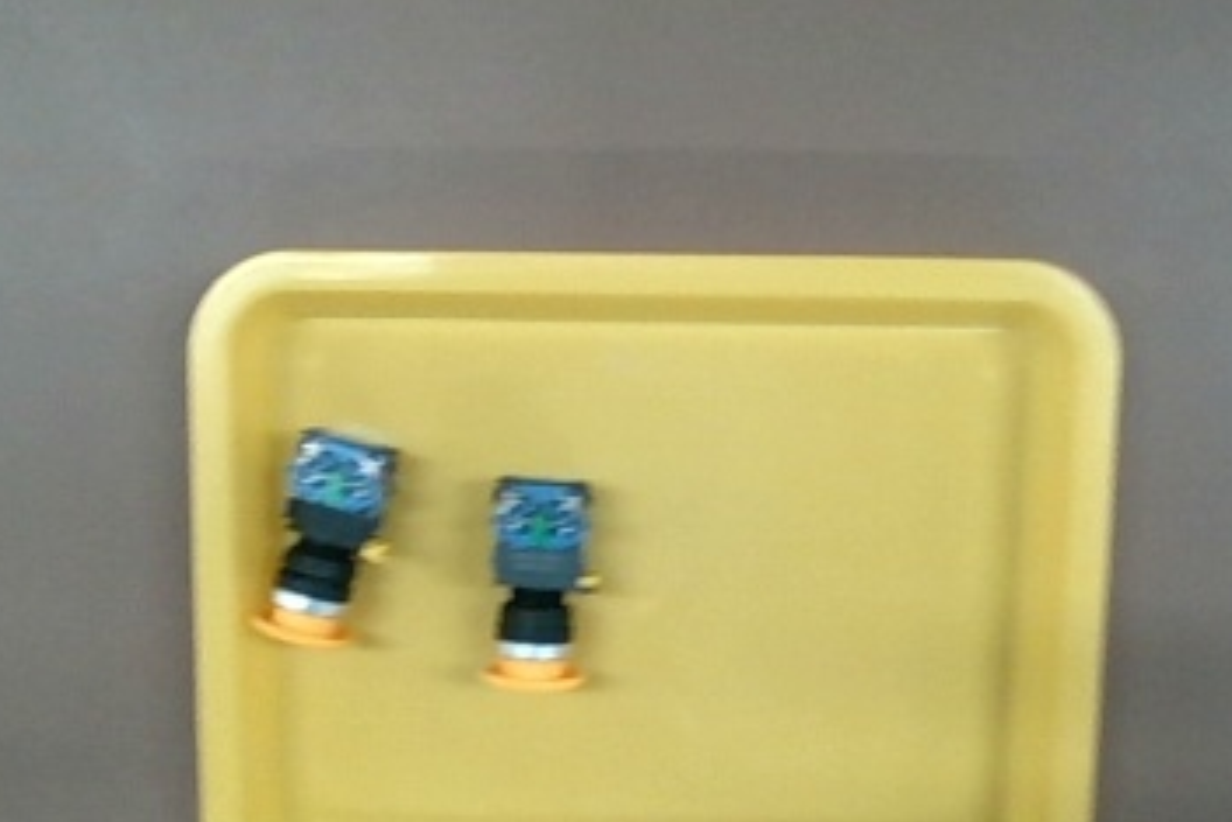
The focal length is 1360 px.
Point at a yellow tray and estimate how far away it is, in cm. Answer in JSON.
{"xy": [820, 753], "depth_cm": 53.0}
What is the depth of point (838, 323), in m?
0.509
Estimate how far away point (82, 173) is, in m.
0.508
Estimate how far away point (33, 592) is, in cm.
52.9
